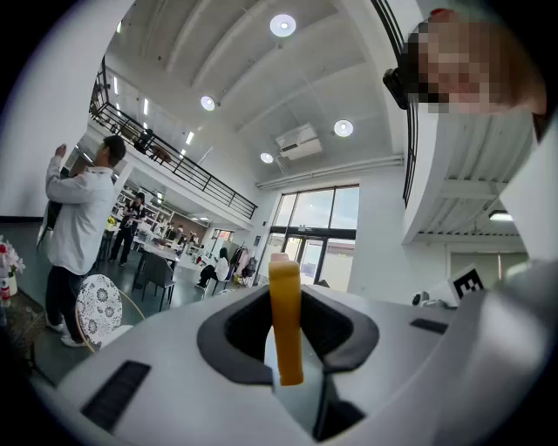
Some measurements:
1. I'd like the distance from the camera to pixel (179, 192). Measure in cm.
378.8 centimetres
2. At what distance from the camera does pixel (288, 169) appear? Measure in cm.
582.7 centimetres
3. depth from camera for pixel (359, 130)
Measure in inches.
133.4 inches
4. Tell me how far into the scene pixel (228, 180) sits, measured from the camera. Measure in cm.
541.2 centimetres
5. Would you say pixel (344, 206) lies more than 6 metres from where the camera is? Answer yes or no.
no
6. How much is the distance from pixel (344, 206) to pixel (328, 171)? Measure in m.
1.416 metres
